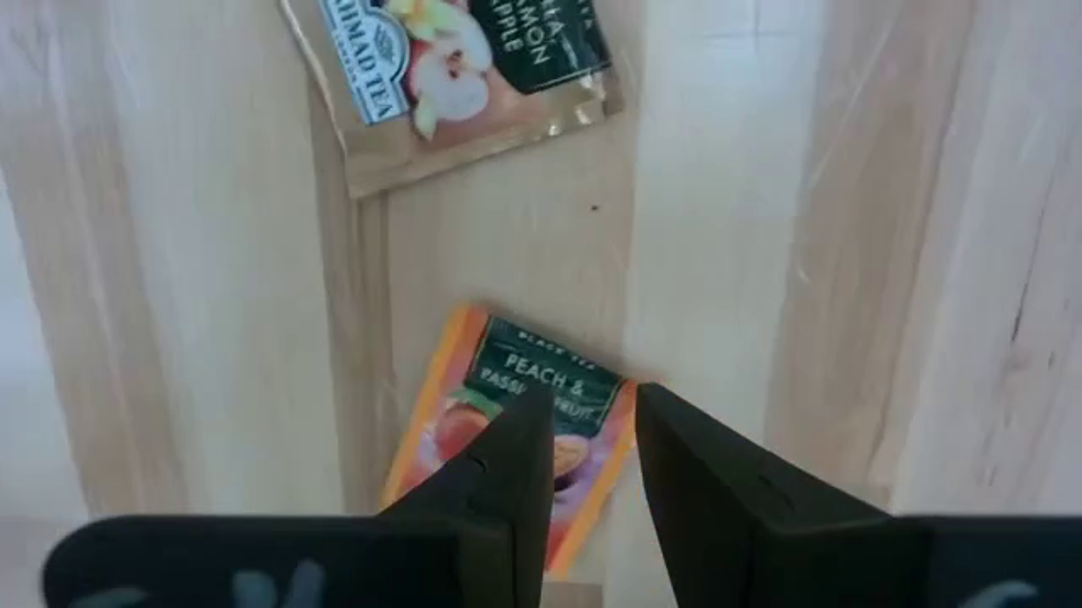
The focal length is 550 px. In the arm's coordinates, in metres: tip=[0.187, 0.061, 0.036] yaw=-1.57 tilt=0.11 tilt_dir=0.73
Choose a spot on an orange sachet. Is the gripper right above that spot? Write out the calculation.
Orange sachet: at (582, 399)
Spot straight below the gripper: (594, 324)
Gap right in the picture ~ -0.003 m
Gap up in the picture ~ -0.023 m
Picture right, in the arm's axes = (cos(yaw), sin(yaw)) = (cos(-1.57), sin(-1.57)) = (0.001, -1.000)
Picture up, in the arm's axes = (-sin(yaw), cos(yaw)) = (1.000, 0.001)
Move = gap right * picture right + gap up * picture up = -0.003 * (0.001, -1.000) + (-0.023) * (1.000, 0.001) = (-0.023, 0.003) m
Goal = tip + move = (0.187, 0.061) + (-0.023, 0.003) = (0.164, 0.064) m
Length of the move = sqrt((-0.023)**2 + 0.003**2) = 0.023 m
Lined up (within 0.02 m)? 0.023 >= 0.02, so no
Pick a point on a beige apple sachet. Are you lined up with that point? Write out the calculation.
Beige apple sachet: at (459, 70)
Spot straight below the gripper: (594, 324)
Gap right in the picture ~ -0.036 m
Gap up in the picture ~ 0.067 m
Picture right, in the arm's axes = (cos(yaw), sin(yaw)) = (cos(-1.57), sin(-1.57)) = (0.001, -1.000)
Picture up, in the arm's axes = (-sin(yaw), cos(yaw)) = (1.000, 0.001)
Move = gap right * picture right + gap up * picture up = -0.036 * (0.001, -1.000) + 0.067 * (1.000, 0.001) = (0.067, 0.036) m
Goal = tip + move = (0.187, 0.061) + (0.067, 0.036) = (0.254, 0.097) m
Length of the move = sqrt(0.067**2 + 0.036**2) = 0.076 m
Lined up (within 0.02 m)? 0.076 >= 0.02, so no
